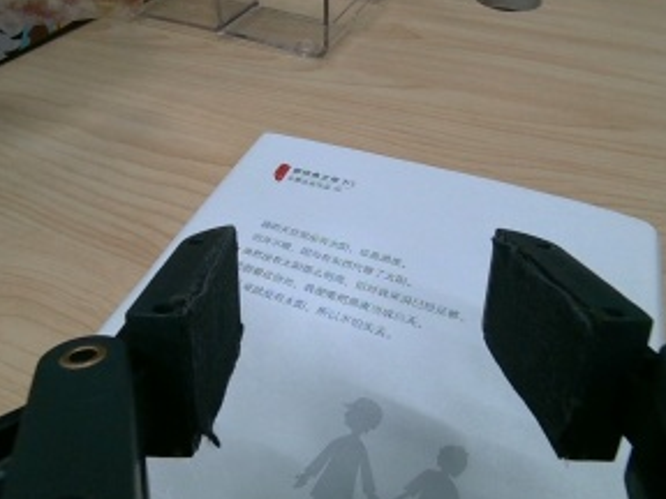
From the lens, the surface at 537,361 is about 8 centimeters away.
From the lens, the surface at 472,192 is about 18 centimeters away.
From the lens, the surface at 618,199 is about 23 centimeters away.
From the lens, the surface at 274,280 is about 15 centimeters away.
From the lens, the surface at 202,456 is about 12 centimeters away.
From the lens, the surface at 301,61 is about 32 centimeters away.
